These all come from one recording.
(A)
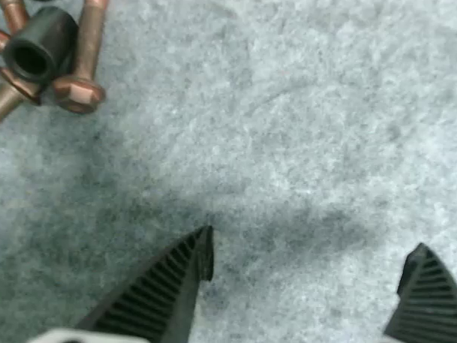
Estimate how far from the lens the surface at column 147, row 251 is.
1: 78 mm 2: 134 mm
2
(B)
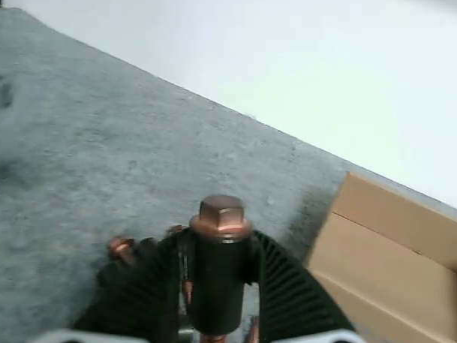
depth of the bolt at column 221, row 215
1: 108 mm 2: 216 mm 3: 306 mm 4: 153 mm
1
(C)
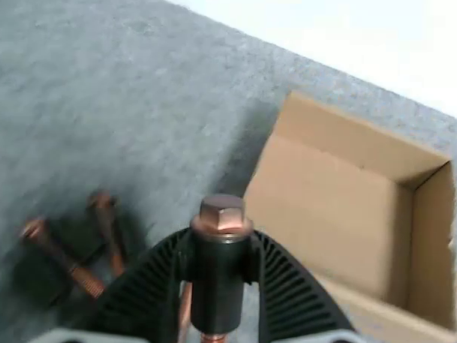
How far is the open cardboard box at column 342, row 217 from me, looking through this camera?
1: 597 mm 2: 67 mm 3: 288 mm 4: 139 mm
3
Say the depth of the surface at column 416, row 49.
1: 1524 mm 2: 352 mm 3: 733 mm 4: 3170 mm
2
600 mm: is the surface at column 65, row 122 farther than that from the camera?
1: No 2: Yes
1
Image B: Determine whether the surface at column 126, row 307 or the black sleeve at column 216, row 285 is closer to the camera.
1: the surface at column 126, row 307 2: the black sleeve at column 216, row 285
1
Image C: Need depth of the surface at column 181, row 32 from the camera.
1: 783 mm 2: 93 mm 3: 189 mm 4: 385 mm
4
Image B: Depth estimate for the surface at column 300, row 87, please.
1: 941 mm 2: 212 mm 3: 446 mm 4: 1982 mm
3
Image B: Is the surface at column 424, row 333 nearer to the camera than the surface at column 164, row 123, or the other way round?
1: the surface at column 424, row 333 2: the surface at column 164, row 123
1
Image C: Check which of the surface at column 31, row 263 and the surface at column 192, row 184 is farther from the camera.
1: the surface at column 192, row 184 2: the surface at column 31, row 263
1
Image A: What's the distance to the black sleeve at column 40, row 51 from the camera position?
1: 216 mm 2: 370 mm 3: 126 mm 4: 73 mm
3
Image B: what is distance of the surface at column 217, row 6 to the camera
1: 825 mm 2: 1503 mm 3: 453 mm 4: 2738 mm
3
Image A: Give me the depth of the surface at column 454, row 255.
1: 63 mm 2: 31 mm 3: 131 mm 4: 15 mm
3
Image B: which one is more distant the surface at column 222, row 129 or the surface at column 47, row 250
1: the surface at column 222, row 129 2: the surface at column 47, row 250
1
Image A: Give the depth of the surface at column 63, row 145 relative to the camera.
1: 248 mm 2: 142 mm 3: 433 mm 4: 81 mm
2
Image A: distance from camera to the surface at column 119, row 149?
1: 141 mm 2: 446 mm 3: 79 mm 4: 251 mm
1
